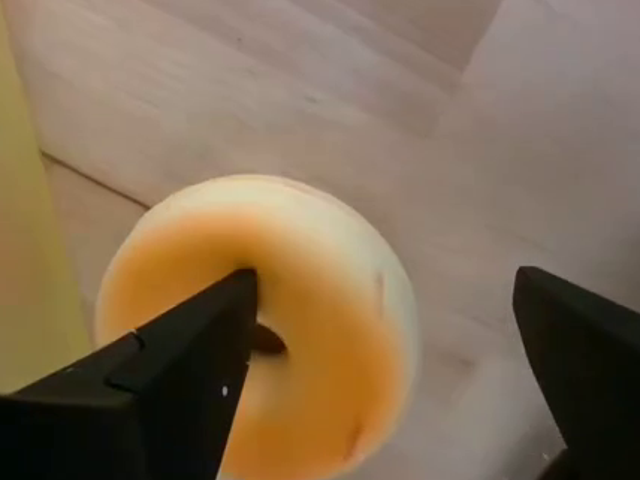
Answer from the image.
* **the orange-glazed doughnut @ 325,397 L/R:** Left
